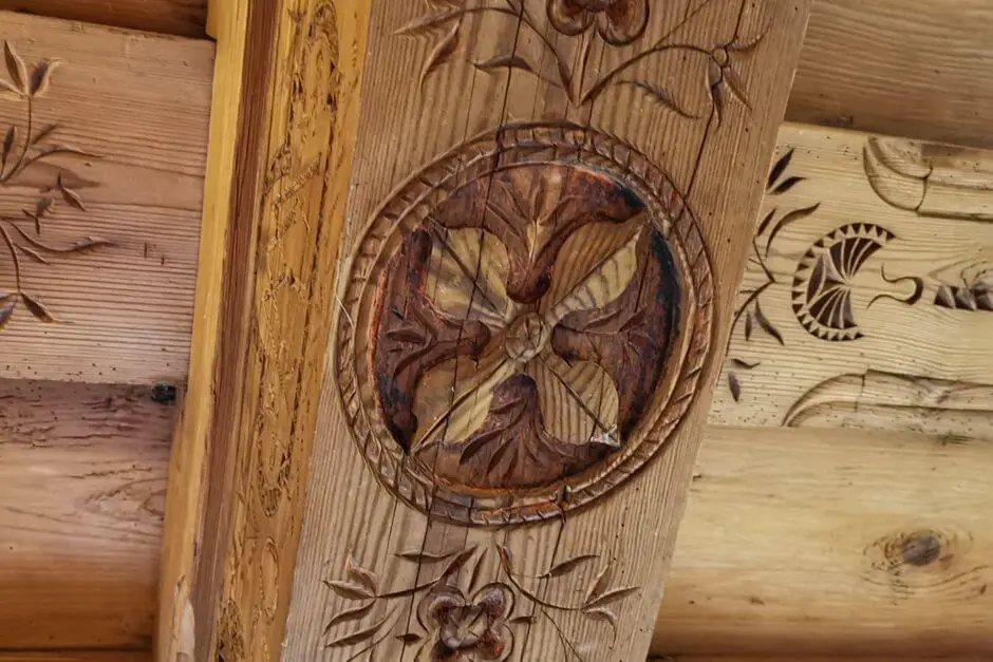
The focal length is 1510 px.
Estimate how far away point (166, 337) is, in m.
1.096
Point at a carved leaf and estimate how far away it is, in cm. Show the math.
Location: (594, 267)
Edges: (545, 323), (641, 214)
Apparent size = sqrt((641 - 545)^2 + (323 - 214)^2) = 145 px
Actual size: about 8.2 cm
Depth = focal length * actual size / apparent size = 1510 * 8.2 / 145 = 85.4 cm
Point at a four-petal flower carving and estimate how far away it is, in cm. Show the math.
Location: (522, 343)
Edges: (467, 459), (583, 225)
Apparent size = sqrt((583 - 467)^2 + (459 - 225)^2) = 261 px
Actual size: about 14.9 cm
Depth = focal length * actual size / apparent size = 1510 * 14.9 / 261 = 86.2 cm
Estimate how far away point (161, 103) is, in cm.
103.1
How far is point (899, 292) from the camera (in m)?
1.116
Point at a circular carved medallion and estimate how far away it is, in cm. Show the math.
Location: (524, 324)
Edges: (410, 502), (635, 153)
Apparent size = sqrt((635 - 410)^2 + (502 - 153)^2) = 415 px
Actual size: about 23.6 cm
Depth = focal length * actual size / apparent size = 1510 * 23.6 / 415 = 85.9 cm
